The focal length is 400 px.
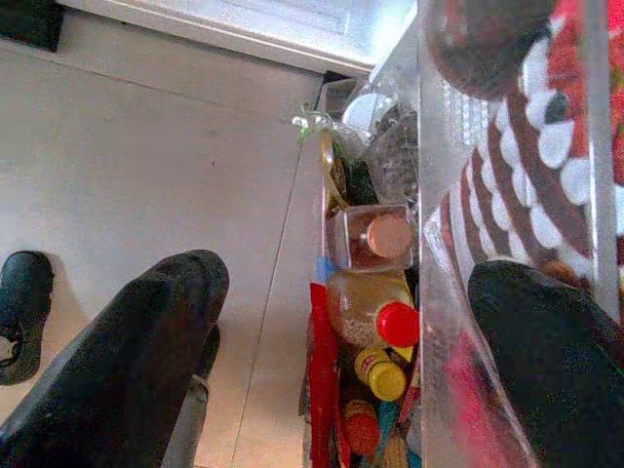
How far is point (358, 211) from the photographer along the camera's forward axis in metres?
0.380

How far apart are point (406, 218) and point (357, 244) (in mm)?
52

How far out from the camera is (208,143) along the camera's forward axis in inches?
25.53

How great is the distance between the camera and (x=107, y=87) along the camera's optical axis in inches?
24.55

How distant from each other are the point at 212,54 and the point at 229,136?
13.4 centimetres

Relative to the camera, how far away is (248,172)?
659mm

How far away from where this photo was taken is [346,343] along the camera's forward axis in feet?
1.325

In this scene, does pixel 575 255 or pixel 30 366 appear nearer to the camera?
pixel 575 255

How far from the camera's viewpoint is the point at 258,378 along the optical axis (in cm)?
66.6

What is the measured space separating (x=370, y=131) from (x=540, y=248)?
394 mm

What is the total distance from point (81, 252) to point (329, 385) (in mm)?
457

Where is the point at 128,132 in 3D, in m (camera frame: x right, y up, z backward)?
(-0.294, 0.157, -0.629)

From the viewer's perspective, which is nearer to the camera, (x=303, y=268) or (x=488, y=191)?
(x=488, y=191)

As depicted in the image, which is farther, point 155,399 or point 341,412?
point 341,412

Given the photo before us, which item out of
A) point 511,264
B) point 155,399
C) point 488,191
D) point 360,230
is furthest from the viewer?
point 360,230

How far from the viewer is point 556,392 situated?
7.1 centimetres

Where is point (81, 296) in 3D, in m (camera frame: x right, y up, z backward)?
(-0.362, -0.105, -0.616)

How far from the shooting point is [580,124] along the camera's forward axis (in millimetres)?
94

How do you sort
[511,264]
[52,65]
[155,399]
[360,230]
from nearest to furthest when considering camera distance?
[155,399] < [511,264] < [360,230] < [52,65]

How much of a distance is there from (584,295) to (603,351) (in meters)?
0.014

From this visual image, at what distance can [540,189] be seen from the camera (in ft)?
0.338

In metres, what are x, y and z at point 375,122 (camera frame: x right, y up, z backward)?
(0.076, 0.128, -0.470)

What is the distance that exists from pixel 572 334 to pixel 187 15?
70.5cm
